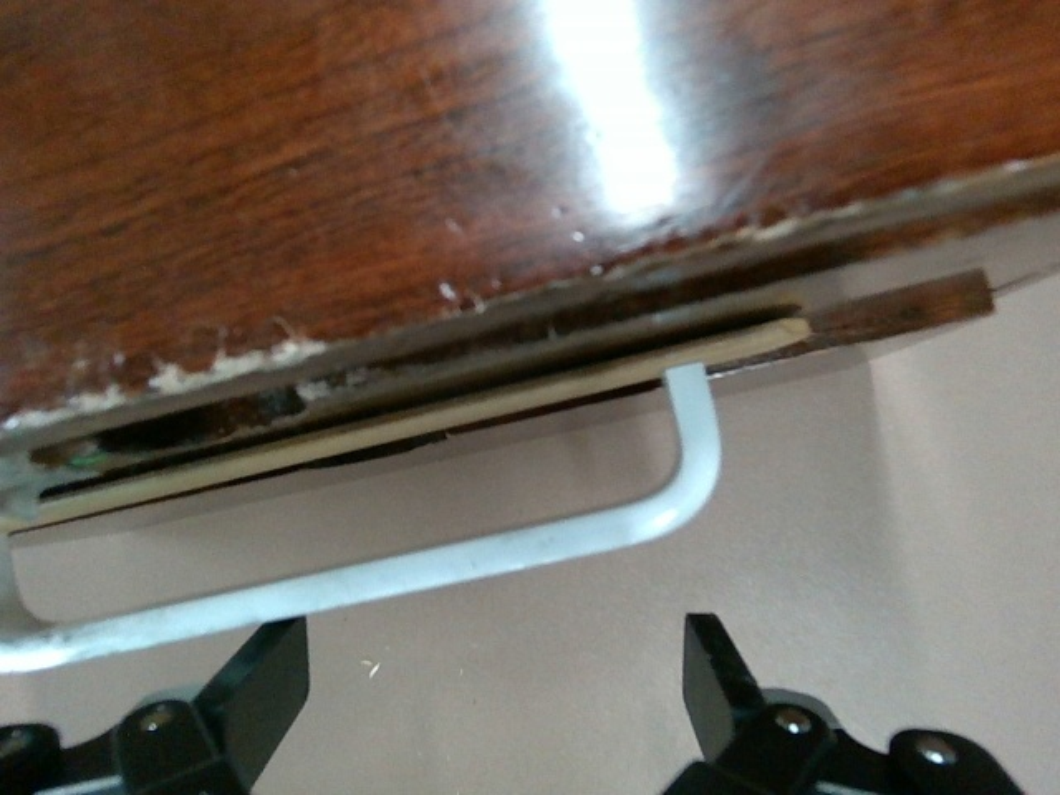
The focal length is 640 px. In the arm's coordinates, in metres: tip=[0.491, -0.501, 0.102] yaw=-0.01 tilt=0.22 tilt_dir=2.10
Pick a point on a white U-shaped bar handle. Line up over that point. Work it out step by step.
White U-shaped bar handle: at (497, 555)
Going straight down, the gripper lands at: (541, 574)
Offset right in the image: about 0.009 m, after correcting for the viewing angle (in raw pixels, the point is left of the landing spot)
Offset up in the image: about 0.029 m
Image right, in the arm's axes = (cos(yaw), sin(yaw)) = (cos(-0.01), sin(-0.01)) = (1.000, -0.010)
Image up, in the arm's axes = (-sin(yaw), cos(yaw)) = (0.010, 1.000)
Move = offset right * image right + offset up * image up = 0.009 * (1.000, -0.010) + 0.029 * (0.010, 1.000) = (0.009, 0.029) m
New position = tip + move = (0.491, -0.501) + (0.009, 0.029) = (0.500, -0.472) m
Length of the move = sqrt(0.009^2 + 0.029^2) = 0.030 m
Lined up already (within 0.02 m)? 0.030 >= 0.02, so no
